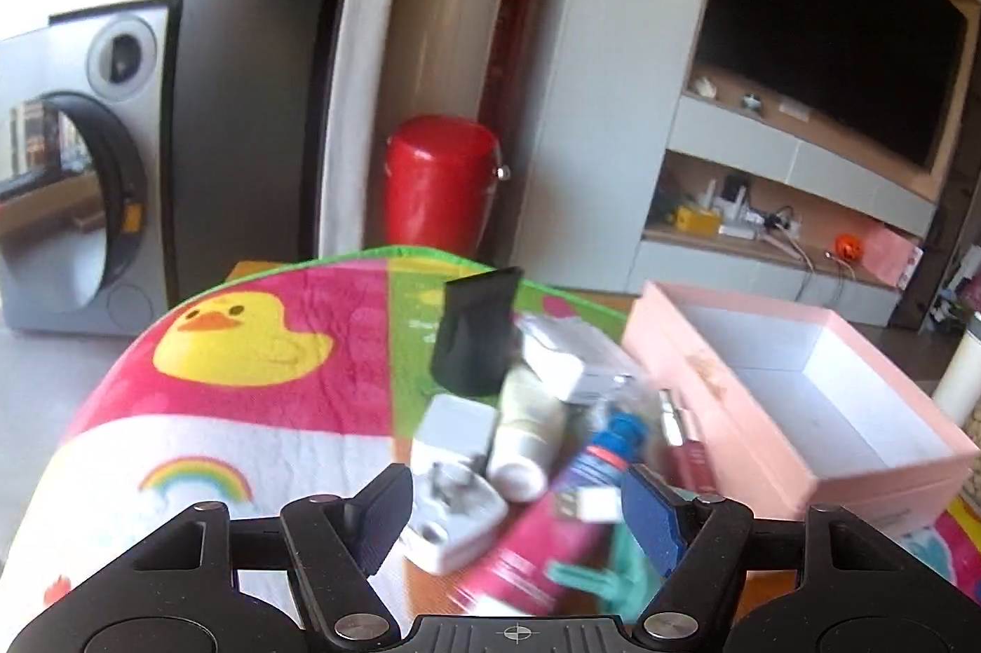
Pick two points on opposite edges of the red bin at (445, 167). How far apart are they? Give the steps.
True size ≈ 24.7 cm
Edges: (385, 173), (494, 192)
Apparent size = √((494 − 385)² + (192 − 173)²) = 111 px
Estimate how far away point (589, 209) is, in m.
1.702
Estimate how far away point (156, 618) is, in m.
0.053
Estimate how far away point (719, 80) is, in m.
1.663
